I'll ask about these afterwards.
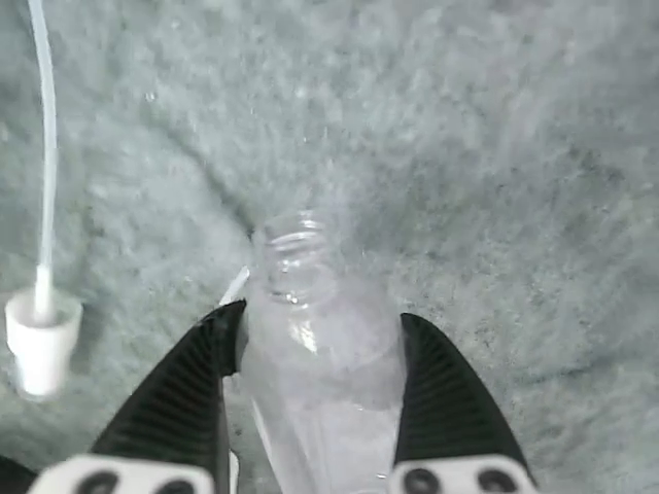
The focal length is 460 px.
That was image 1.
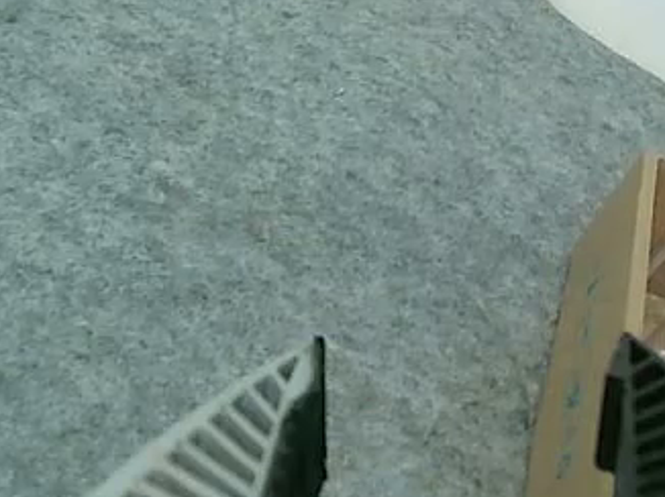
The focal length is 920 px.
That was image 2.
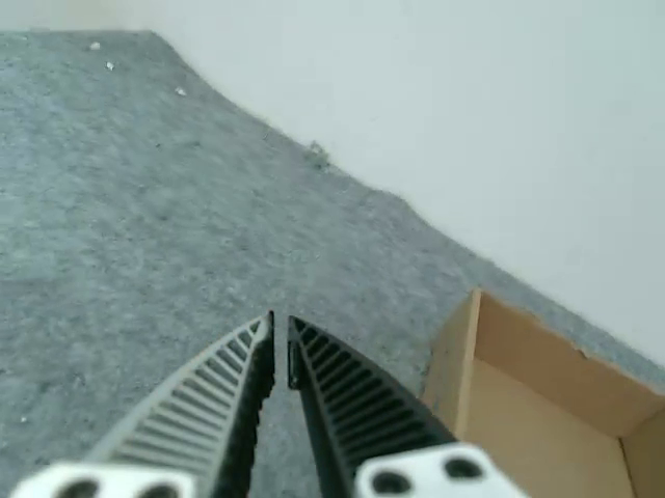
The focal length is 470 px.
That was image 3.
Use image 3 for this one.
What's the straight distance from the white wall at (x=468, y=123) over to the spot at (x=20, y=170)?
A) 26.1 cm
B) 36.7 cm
B
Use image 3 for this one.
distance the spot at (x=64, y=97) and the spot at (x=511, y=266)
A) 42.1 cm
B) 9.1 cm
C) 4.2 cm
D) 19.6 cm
A
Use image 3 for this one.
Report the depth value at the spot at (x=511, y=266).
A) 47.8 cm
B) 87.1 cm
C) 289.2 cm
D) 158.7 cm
A
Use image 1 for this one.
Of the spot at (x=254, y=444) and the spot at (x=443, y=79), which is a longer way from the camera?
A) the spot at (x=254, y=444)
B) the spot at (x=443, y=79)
A
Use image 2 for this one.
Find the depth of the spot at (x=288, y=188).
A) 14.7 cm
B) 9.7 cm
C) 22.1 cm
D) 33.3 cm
D
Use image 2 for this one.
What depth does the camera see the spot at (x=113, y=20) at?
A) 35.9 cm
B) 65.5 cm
A
